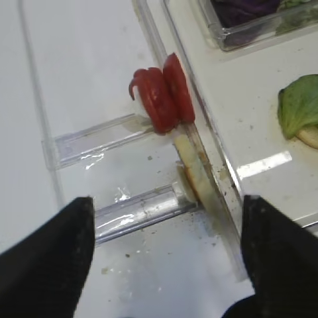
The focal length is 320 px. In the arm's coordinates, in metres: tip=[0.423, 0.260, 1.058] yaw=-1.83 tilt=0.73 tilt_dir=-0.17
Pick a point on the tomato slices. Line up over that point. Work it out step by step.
Tomato slices: at (161, 96)
Spot straight below the gripper: (183, 248)
Error right in the picture ≈ -0.018 m
Error up in the picture ≈ 0.154 m
Picture right, in the arm's axes = (cos(yaw), sin(yaw)) = (cos(-1.83), sin(-1.83)) = (-0.256, -0.967)
Picture up, in the arm's axes = (-sin(yaw), cos(yaw)) = (0.967, -0.256)
Move = error right * picture right + error up * picture up = -0.018 * (-0.256, -0.967) + 0.154 * (0.967, -0.256) = (0.154, -0.022) m
New position = tip + move = (0.423, 0.260) + (0.154, -0.022) = (0.577, 0.238) m
Distance to move = sqrt(0.154^2 + (-0.022)^2) = 0.156 m
Lined up already (within 0.02 m)? 0.156 >= 0.02, so no
